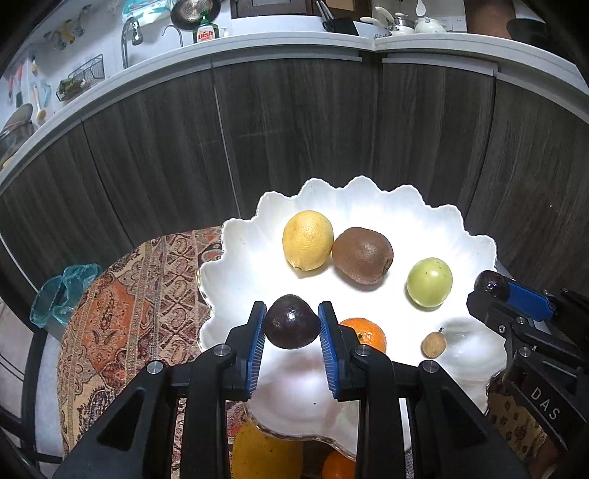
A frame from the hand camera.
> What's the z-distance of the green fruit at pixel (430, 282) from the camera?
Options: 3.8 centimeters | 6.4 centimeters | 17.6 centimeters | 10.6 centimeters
17.6 centimeters
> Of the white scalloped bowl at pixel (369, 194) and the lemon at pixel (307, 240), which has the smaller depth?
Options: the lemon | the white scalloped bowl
the lemon
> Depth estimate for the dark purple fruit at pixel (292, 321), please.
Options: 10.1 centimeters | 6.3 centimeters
10.1 centimeters
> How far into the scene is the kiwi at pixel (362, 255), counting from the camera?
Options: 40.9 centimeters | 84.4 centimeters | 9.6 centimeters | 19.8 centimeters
19.8 centimeters
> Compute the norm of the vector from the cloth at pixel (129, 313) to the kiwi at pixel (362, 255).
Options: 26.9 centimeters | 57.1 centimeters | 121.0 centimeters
26.9 centimeters
